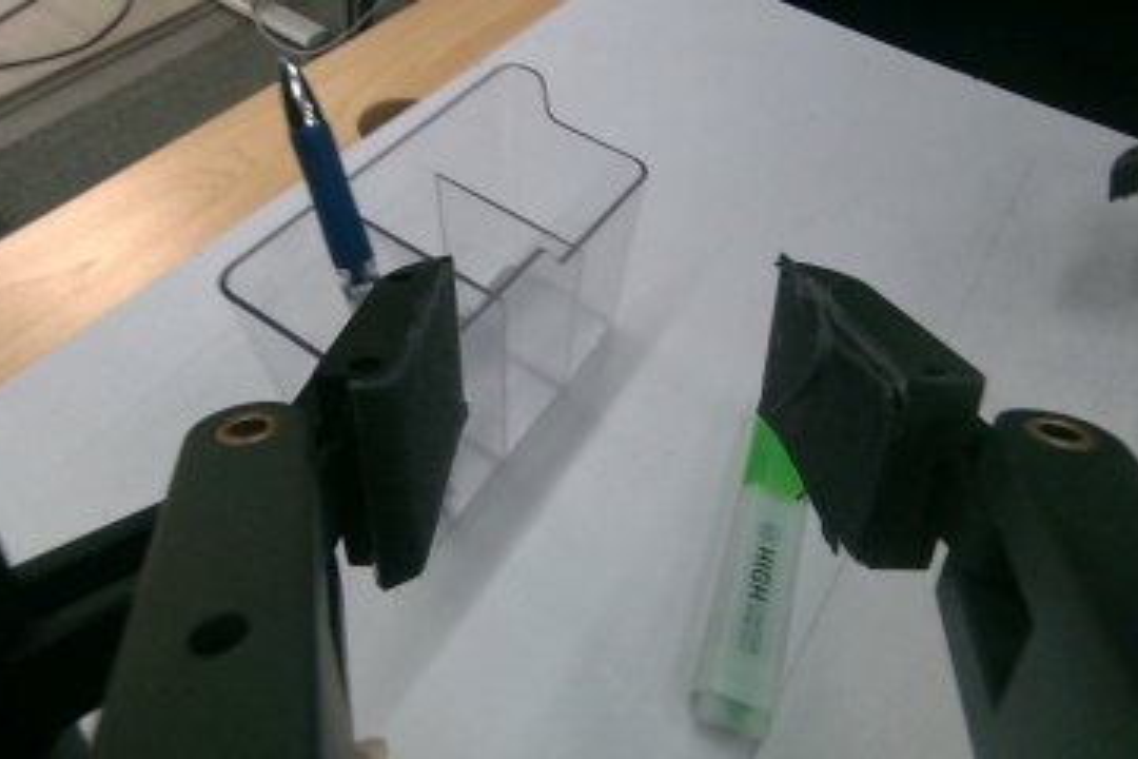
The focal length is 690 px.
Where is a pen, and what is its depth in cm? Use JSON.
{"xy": [311, 134], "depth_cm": 17.4}
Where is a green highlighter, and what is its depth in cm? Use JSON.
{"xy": [738, 678], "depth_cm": 20.8}
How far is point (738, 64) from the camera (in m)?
0.427
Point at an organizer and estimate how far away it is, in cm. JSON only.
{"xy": [453, 181], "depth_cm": 24.0}
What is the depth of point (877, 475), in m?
0.087
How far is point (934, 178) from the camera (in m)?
0.378
